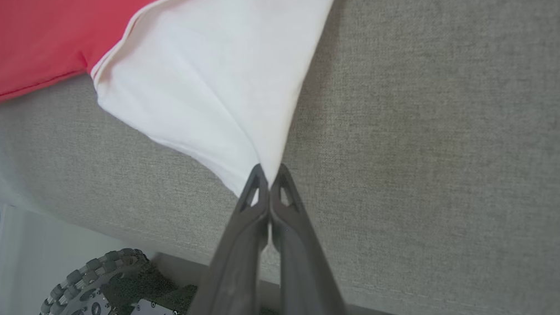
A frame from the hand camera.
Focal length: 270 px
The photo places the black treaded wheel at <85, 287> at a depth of 40.5 centimetres.
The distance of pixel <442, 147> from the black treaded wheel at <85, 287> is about 50.0 centimetres.
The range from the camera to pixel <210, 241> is 17.5 centimetres.
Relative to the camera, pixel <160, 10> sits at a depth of 14.7 centimetres.
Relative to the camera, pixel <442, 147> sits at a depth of 11.3 centimetres.
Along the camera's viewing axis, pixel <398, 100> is 11.5 centimetres out.
